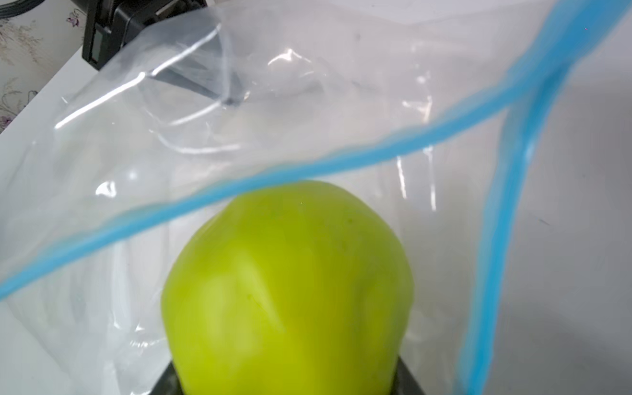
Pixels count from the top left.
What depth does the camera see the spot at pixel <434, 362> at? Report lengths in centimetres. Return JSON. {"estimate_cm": 12.7}
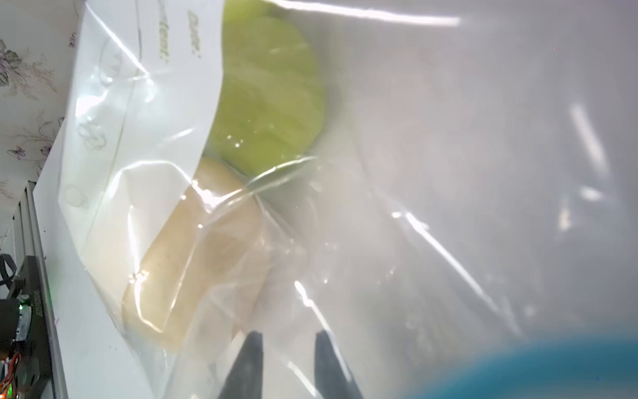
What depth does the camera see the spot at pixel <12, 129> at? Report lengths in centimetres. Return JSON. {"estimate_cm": 43.8}
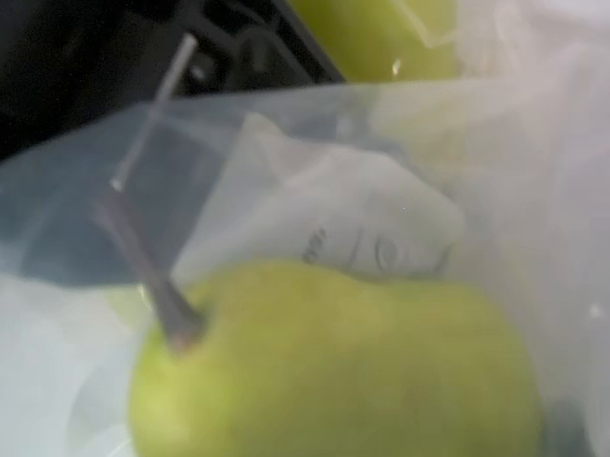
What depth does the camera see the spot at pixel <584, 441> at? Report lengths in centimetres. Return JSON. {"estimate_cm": 11.0}
